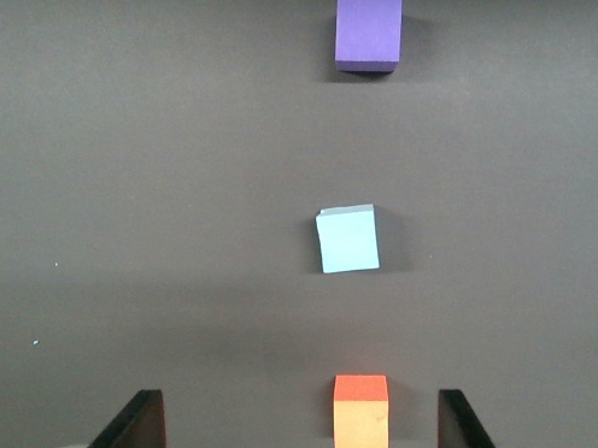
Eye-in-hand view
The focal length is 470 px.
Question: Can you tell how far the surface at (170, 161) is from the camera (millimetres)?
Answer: About 549mm

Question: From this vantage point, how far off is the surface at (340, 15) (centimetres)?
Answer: About 44.9cm

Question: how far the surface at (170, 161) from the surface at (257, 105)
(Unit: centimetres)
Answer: About 12.1cm

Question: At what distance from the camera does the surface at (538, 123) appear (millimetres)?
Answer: About 493mm

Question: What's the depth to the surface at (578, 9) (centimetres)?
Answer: About 47.1cm

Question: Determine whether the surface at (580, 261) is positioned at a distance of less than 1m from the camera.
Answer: Yes

